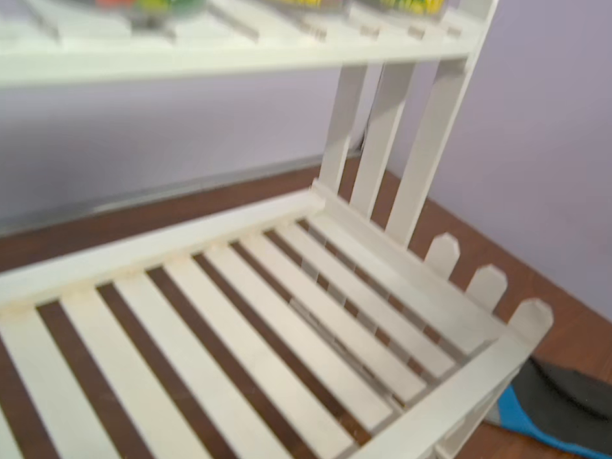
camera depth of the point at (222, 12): 17.6cm
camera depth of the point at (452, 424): 21.4cm
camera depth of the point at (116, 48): 13.3cm
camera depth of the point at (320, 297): 29.4cm
